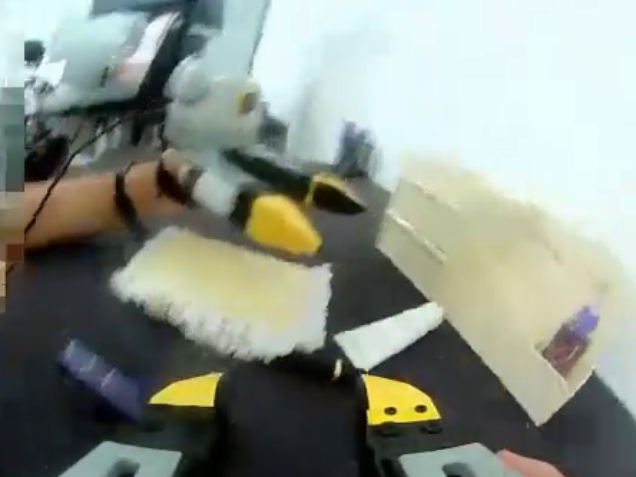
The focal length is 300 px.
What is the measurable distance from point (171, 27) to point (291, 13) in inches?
52.32

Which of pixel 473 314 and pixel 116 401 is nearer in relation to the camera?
pixel 116 401

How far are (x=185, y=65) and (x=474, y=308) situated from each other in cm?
36.5

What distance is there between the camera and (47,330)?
0.165 meters

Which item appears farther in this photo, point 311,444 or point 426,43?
point 426,43

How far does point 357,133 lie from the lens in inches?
29.88

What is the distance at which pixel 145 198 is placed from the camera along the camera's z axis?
0.266 meters

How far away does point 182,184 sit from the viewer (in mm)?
221

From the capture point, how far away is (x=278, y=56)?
1.657 metres

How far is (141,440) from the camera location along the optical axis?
0.054m

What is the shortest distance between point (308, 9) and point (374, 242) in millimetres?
1447

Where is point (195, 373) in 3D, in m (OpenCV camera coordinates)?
(-0.088, 0.099, 0.192)

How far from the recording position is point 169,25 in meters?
0.520

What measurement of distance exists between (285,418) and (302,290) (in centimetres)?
13.0

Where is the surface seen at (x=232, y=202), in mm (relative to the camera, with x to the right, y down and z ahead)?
(-57, -24, 199)

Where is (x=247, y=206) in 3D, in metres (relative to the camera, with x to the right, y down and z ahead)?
(-0.046, -0.021, 0.195)

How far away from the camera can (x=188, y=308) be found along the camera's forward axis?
22.3 centimetres

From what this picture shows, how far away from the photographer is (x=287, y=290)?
0.280 metres

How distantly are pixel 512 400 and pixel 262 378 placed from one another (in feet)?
0.789

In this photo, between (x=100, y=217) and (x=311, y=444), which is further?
(x=100, y=217)

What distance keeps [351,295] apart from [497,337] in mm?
167

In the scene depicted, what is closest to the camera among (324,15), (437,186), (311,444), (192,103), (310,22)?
(311,444)

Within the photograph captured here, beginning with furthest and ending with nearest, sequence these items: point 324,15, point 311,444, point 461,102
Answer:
point 324,15
point 461,102
point 311,444
